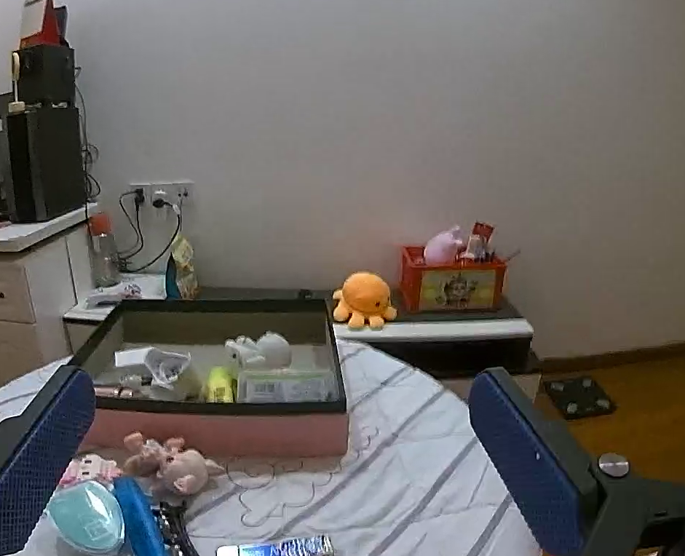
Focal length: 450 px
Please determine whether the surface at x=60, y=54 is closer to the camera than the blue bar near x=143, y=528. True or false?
false

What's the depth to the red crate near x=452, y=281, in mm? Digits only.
1403

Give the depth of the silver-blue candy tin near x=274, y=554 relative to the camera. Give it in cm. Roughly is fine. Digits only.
26

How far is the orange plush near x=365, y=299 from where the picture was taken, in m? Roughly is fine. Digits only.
1.32

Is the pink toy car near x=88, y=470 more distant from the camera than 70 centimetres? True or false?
false

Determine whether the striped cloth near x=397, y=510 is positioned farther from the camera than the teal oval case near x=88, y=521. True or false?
true

